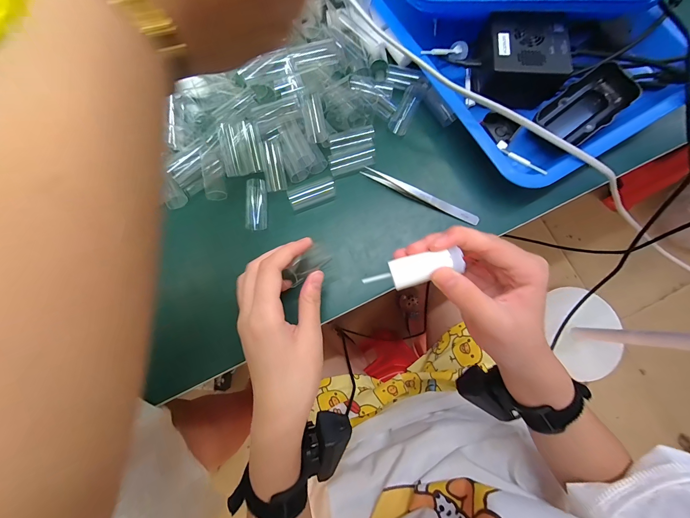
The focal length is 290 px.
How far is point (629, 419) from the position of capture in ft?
3.493

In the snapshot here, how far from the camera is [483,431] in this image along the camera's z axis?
0.382 metres

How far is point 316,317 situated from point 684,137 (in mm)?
422

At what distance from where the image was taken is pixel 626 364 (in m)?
1.028

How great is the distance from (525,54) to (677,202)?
1179mm

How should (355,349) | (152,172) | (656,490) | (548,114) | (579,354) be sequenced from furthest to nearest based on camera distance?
(579,354), (355,349), (548,114), (656,490), (152,172)

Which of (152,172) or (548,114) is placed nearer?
(152,172)

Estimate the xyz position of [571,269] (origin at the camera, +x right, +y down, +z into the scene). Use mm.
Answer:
(822, 38, 1065)

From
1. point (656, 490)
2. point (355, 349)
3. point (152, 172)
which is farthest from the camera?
point (355, 349)

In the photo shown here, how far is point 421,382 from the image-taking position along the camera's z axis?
19.44 inches

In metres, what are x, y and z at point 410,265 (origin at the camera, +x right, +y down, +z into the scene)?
(0.044, 0.004, 0.197)

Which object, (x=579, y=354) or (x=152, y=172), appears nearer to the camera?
(x=152, y=172)

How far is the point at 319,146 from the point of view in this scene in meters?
0.311

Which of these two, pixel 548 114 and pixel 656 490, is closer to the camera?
pixel 656 490

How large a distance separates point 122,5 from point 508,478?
51.4cm

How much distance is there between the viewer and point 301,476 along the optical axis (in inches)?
9.67

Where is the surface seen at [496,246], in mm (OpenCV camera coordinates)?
(100, -9, 193)

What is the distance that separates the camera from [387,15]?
0.319 metres

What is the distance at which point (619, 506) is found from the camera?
0.247 m

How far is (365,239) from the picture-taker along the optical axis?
0.300 metres

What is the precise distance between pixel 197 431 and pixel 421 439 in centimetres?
36.1

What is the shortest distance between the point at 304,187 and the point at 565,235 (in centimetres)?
116.3

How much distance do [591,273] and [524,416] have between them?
3.374ft
